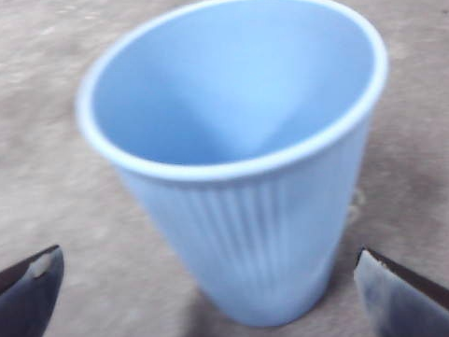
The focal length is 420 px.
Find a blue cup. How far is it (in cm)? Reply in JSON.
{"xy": [228, 110], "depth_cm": 14.9}
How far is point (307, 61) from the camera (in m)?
0.129
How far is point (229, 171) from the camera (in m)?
0.085
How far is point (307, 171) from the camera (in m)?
0.090
